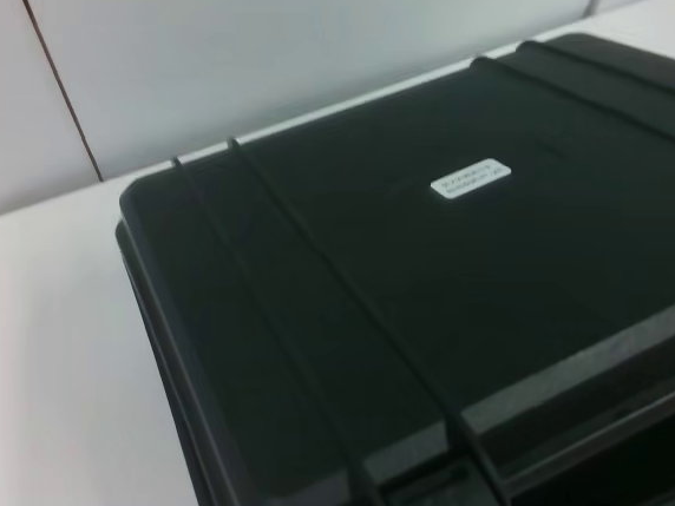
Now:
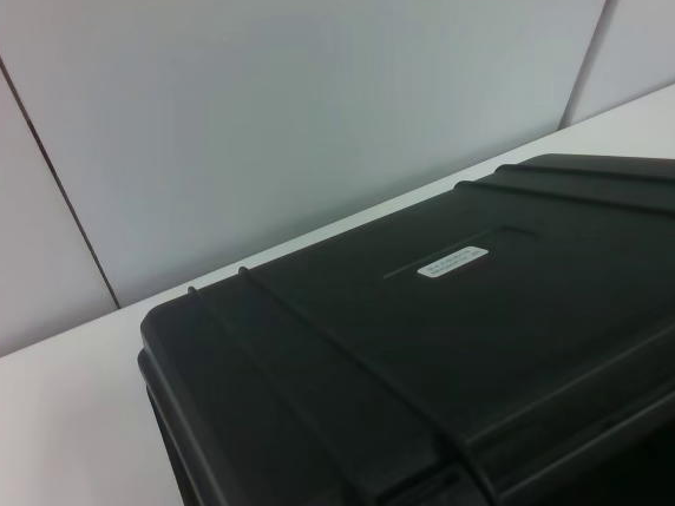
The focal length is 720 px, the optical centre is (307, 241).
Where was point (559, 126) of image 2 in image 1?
[585, 13]
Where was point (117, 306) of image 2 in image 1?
[99, 177]
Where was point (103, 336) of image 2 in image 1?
[84, 209]
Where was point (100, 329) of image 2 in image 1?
[82, 201]
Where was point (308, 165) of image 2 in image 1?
[311, 34]
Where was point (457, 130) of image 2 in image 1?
[475, 7]
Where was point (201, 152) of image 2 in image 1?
[193, 6]
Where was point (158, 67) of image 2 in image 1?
out of view
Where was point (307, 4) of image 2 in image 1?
out of view
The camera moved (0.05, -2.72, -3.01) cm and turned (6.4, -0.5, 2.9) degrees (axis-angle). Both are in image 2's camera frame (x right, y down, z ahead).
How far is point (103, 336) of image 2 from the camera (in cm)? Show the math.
Match in image 1: (84, 209)
Lens distortion: small
Corrected for the turn = (84, 209) rotated by (-6.4, 0.5, -2.9) degrees = (91, 301)
Parallax in y = 301 − 336 = -35 px
Pixels from centre = 301 − 241 = 60 px
Depth = (focal length × move down − pixels from centre × move ahead) ÷ parallax = (720 × (-2.72) − 60 × (-3.01)) ÷ (-35) = (-1958.4 − (-180.6)) ÷ (-35) = -1777.8 ÷ (-35) = 50.8 cm
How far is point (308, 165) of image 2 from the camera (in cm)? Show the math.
Match in image 1: (311, 34)
Lens distortion: small
Corrected for the turn = (311, 34) rotated by (-6.4, 0.5, -2.9) degrees = (309, 119)
Parallax in y = 119 − 165 = -46 px
Pixels from centre = 119 − 241 = -122 px
Depth = (focal length × move down − pixels from centre × move ahead) ÷ parallax = (720 × (-2.72) − (-122) × (-3.01)) ÷ (-46) = (-1958.4 − 367.22) ÷ (-46) = -2325.62 ÷ (-46) = 50.6 cm
